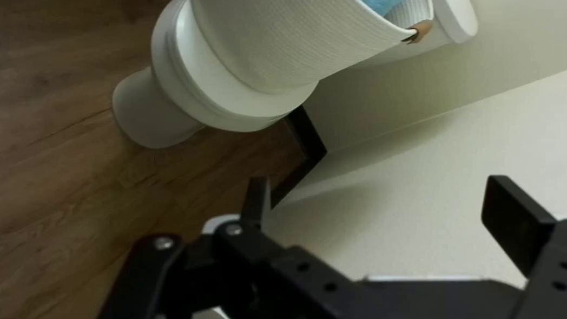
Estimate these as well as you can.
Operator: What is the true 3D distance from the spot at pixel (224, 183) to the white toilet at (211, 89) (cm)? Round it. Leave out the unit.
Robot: 59
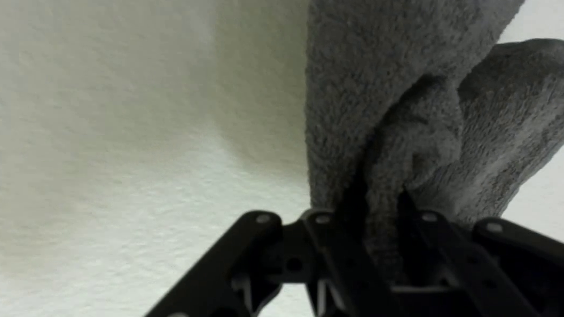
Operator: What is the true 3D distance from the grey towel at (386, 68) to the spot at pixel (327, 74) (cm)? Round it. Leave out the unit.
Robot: 2
